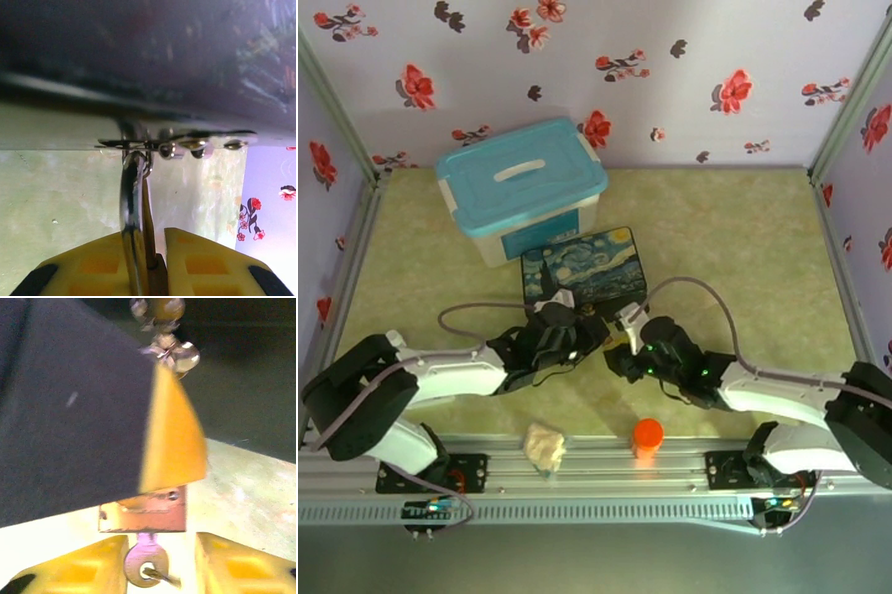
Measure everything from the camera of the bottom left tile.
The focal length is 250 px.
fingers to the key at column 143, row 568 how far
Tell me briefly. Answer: The gap is 1.4 cm.
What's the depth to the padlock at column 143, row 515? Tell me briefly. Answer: Roughly 8.0 cm.
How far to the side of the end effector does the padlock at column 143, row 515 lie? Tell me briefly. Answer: Probably 0.6 cm to the left.
